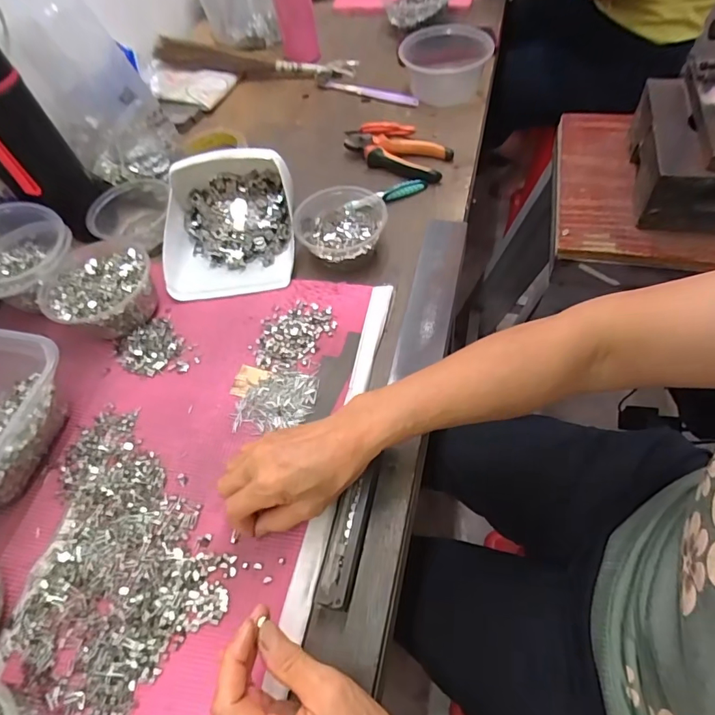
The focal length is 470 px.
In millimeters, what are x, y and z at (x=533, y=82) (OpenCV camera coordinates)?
(456, -708, 1215)

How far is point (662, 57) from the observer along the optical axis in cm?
115.2

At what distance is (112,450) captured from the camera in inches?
18.06

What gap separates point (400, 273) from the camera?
1.815 feet

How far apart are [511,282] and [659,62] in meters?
0.701

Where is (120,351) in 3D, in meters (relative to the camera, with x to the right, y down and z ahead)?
(-0.256, -0.006, 0.524)

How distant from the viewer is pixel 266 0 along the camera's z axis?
2.797 feet

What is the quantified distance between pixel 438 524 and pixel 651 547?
69.3cm

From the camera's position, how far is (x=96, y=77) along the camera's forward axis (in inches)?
23.09

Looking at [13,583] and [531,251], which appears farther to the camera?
[531,251]

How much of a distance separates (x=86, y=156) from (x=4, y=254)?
210 mm

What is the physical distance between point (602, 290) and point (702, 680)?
1.587ft

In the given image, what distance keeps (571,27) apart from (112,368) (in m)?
1.211

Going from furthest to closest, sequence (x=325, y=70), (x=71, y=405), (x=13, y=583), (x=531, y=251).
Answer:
1. (x=531, y=251)
2. (x=325, y=70)
3. (x=71, y=405)
4. (x=13, y=583)

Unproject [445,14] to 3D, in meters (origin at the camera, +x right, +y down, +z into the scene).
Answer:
(0.163, -0.631, 0.875)

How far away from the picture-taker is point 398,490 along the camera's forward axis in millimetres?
421

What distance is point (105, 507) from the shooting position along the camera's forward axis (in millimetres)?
427

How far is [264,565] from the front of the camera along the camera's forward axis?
15.26 inches

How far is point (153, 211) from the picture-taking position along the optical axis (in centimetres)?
65.1

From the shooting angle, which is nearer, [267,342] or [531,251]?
[267,342]

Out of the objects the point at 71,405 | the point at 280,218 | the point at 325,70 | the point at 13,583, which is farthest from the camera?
the point at 325,70

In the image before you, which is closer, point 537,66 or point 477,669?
point 477,669

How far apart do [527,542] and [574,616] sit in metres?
0.121
